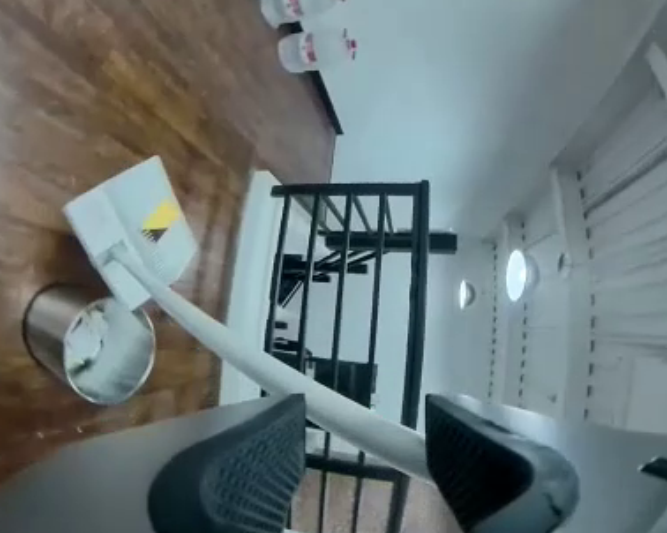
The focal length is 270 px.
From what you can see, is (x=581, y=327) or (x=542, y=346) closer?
(x=581, y=327)

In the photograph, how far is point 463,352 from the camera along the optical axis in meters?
4.930

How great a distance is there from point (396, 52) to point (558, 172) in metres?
2.290

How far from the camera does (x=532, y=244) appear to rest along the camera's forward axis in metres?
3.500

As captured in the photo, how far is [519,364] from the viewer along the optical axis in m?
3.479

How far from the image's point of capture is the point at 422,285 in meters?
1.156

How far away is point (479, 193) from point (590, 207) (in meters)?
1.571

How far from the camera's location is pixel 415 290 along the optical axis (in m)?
1.163

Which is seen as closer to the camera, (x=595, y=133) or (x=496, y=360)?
(x=595, y=133)

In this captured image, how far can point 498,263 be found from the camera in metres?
4.862

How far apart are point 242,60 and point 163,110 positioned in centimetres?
63.7

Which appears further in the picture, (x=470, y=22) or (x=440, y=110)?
(x=440, y=110)

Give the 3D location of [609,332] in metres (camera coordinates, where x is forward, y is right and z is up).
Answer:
(1.717, 2.580, -0.667)

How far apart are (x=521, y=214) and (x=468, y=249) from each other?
1.659 m

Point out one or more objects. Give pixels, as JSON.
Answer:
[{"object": "handle", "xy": [247, 353]}]

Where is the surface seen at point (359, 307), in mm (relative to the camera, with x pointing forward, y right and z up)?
(5542, 528, -876)

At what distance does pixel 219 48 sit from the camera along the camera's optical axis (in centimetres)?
101.4

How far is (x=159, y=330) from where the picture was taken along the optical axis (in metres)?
0.936
